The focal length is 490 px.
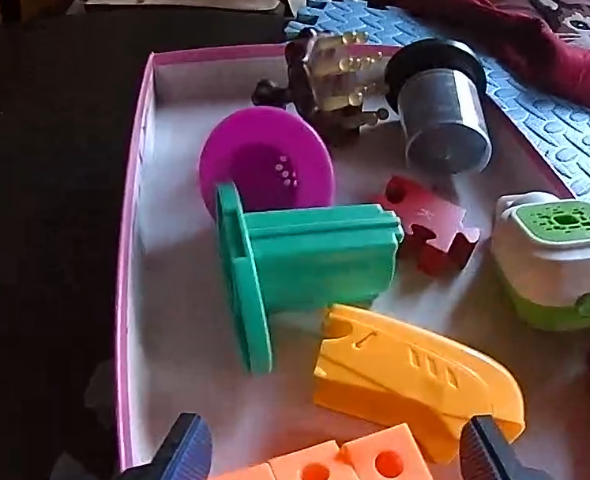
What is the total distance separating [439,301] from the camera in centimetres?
18.6

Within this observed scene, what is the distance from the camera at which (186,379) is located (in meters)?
0.16

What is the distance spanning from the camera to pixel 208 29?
0.41 m

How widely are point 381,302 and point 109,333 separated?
107mm

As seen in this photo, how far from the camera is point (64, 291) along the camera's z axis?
0.20 metres

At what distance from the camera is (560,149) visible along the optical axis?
0.946ft

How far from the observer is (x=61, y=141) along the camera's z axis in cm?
28.0

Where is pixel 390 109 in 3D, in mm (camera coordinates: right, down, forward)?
(56, -79, 281)

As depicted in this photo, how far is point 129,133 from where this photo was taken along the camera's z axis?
283 mm

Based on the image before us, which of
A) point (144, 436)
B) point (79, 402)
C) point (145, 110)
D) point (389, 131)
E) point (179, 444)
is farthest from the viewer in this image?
point (389, 131)

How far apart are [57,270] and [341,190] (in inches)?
5.43

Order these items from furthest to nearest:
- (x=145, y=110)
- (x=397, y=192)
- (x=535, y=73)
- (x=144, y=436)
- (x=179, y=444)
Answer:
(x=535, y=73)
(x=145, y=110)
(x=397, y=192)
(x=144, y=436)
(x=179, y=444)

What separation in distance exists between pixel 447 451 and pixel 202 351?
8.9 cm

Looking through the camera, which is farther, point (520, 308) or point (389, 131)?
point (389, 131)

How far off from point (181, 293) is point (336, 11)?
0.35 metres

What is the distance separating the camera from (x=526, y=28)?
0.37m

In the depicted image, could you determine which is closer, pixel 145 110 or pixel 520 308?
pixel 520 308

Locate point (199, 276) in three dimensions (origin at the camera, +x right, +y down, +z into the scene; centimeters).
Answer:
(-3.8, 1.4, 18.9)

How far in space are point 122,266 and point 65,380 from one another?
0.178 ft

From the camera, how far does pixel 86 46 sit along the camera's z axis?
0.40 metres

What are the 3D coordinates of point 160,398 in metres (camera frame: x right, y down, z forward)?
(-0.045, 0.052, 0.151)

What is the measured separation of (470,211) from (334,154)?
0.246 ft
